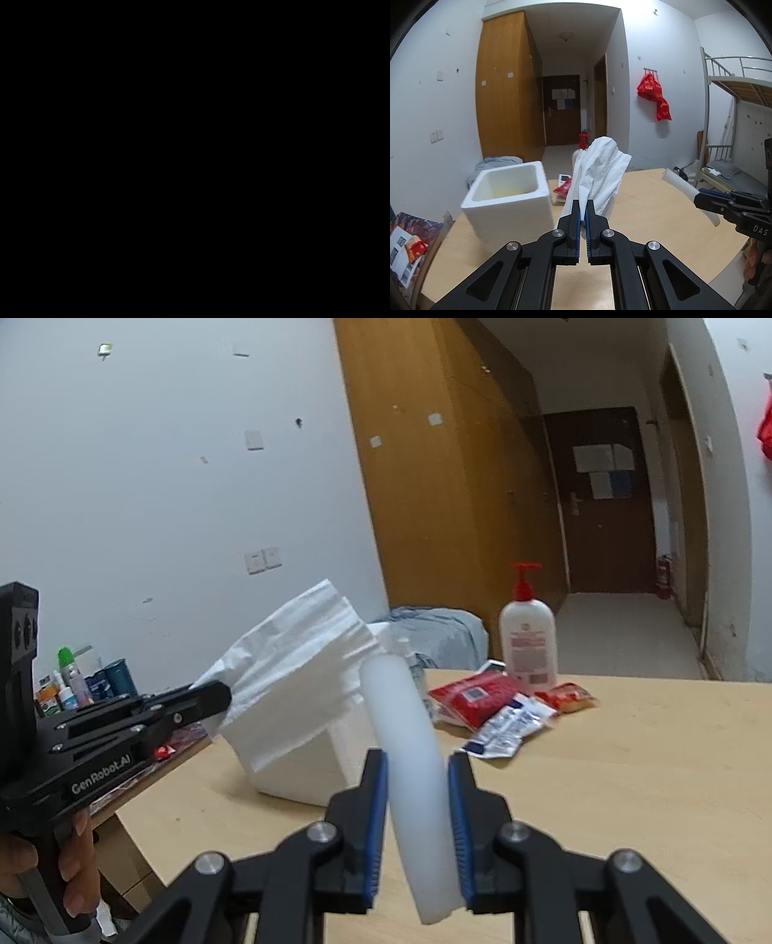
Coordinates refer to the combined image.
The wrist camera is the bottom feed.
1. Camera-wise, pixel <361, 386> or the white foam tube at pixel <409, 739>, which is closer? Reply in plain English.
The white foam tube at pixel <409, 739>, by the look of it.
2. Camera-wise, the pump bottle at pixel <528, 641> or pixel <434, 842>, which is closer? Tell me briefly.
Pixel <434, 842>, by the look of it.
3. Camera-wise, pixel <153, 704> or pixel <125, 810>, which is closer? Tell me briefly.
Pixel <153, 704>, by the look of it.
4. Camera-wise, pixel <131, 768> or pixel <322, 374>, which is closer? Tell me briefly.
Pixel <131, 768>, by the look of it.
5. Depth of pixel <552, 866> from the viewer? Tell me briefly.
5.7cm, roughly.
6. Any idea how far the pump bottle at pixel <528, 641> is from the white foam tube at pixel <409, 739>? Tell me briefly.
About 43.2cm, straight-line.
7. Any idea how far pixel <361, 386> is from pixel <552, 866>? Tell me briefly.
Roughly 222.5cm.
